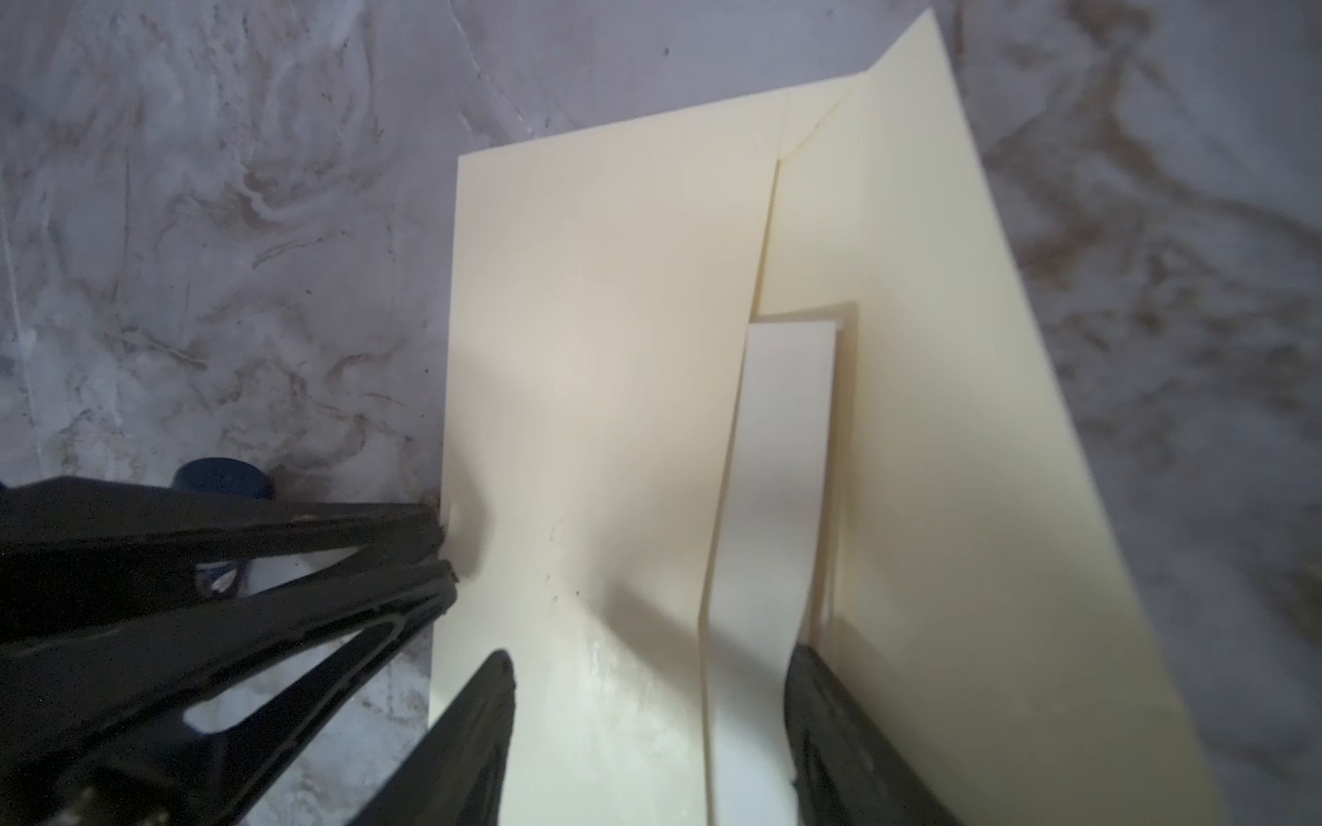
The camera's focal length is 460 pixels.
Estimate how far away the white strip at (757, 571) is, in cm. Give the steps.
Actual size ≈ 2.1 cm
Edge pixels: (711, 567), (813, 576)
Size in pixels = √((813 - 711)² + (576 - 567)²) = 102 px
Distance from the camera = focal length × actual size / size in pixels = 460 × 2.1 / 102 = 9.5 cm
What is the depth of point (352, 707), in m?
0.152
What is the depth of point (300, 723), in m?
0.109
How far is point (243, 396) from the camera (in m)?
0.180
